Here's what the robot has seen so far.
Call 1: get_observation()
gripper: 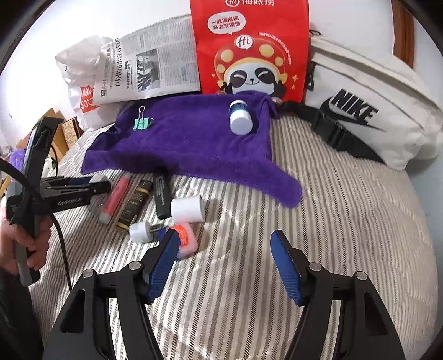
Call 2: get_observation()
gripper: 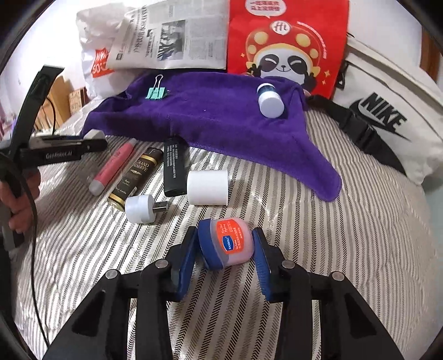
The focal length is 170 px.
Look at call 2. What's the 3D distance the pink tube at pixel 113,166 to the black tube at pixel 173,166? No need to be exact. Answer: approx. 8 centimetres
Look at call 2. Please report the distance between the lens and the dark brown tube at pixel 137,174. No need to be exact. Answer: approx. 15 centimetres
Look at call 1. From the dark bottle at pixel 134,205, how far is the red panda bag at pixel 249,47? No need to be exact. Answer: approx. 34 centimetres
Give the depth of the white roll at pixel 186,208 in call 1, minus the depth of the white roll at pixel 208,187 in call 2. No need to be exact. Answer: 4 centimetres
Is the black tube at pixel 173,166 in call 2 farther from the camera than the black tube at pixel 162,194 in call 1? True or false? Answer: false
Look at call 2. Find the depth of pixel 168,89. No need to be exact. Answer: approx. 31 centimetres
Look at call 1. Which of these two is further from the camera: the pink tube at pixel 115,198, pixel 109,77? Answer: pixel 109,77
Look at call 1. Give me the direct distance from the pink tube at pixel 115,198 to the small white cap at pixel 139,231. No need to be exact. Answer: approx. 9 centimetres
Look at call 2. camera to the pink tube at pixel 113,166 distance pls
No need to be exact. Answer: approx. 16 centimetres
